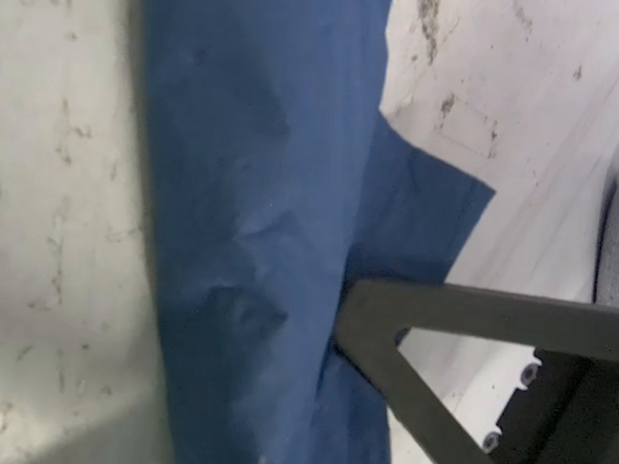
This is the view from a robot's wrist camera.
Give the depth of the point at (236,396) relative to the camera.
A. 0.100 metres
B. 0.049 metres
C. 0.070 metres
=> A.
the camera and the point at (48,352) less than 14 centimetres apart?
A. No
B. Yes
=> B.
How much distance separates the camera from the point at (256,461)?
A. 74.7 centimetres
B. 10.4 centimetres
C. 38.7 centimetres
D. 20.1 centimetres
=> B.
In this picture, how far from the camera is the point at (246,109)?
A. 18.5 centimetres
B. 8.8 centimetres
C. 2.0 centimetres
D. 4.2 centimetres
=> B.
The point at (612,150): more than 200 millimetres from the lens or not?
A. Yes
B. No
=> A.
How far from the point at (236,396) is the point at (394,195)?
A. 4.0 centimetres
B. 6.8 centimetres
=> B.
